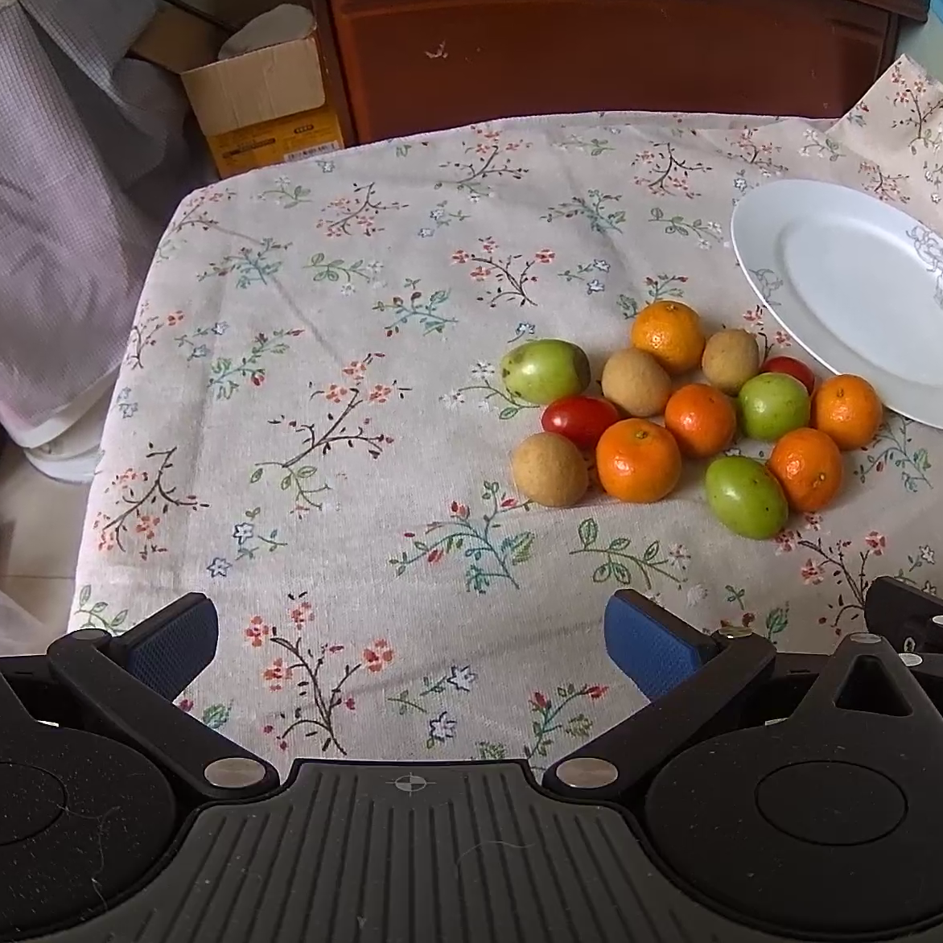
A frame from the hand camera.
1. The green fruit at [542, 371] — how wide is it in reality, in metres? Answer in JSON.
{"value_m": 0.025}
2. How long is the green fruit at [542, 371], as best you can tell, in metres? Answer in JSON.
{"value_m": 0.036}
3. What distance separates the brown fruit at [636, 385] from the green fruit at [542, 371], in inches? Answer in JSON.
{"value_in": 1.5}
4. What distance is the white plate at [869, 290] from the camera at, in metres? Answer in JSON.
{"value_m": 0.266}
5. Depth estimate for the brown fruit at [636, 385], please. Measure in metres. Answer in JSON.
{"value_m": 0.230}
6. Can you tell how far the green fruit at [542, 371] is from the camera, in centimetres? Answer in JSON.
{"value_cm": 23.6}
